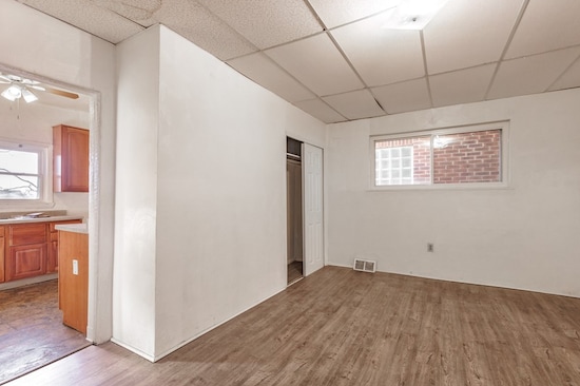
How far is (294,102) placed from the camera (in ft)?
12.6

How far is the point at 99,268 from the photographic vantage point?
7.52 feet

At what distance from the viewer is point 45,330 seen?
2505mm

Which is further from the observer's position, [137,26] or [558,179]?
[558,179]

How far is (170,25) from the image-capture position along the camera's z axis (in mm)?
2153

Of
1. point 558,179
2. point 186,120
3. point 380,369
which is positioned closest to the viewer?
point 380,369

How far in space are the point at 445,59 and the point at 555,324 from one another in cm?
277

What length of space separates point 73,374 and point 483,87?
4.83 meters

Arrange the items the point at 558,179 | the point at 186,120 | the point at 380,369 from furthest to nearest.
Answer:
the point at 558,179
the point at 186,120
the point at 380,369

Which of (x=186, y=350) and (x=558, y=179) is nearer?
(x=186, y=350)

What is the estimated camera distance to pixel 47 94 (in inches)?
154

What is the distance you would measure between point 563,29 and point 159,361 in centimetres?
404

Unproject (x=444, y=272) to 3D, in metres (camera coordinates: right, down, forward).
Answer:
(2.29, 1.18, 3.96)

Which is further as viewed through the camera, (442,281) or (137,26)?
(442,281)

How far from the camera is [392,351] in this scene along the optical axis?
2.15 metres

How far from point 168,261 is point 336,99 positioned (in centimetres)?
287

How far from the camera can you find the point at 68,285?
261 cm

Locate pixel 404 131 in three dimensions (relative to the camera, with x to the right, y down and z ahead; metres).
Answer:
(1.82, -0.97, 4.30)

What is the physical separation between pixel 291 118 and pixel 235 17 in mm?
1932

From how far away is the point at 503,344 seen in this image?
221 centimetres

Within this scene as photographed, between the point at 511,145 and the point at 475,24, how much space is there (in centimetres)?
228

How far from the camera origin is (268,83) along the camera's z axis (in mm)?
3205

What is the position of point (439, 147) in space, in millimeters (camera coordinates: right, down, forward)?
(2299, -702, 4151)
